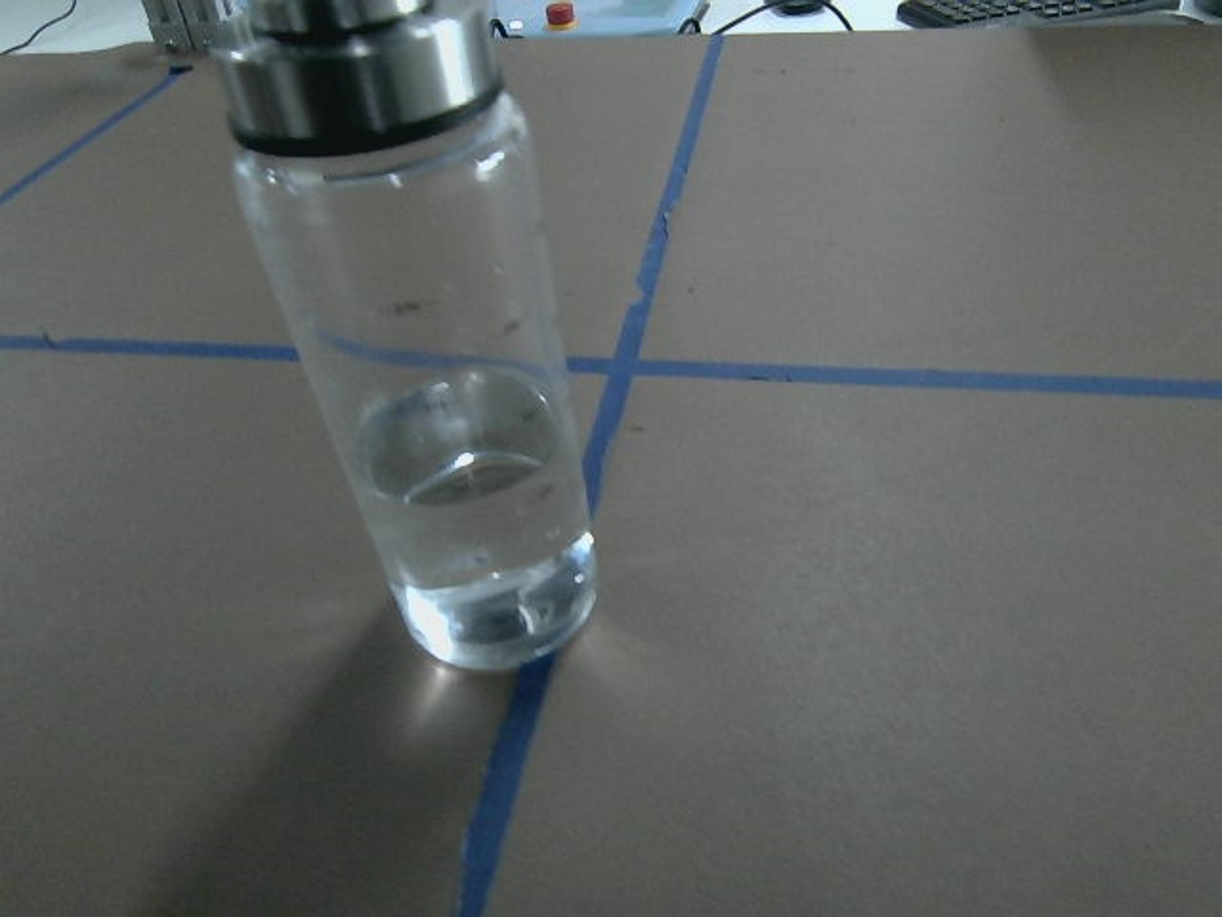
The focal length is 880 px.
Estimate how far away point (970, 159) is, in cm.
46.2
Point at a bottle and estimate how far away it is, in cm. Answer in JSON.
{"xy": [384, 167], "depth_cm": 16.3}
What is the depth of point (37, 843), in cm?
22.1
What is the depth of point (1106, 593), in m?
0.25
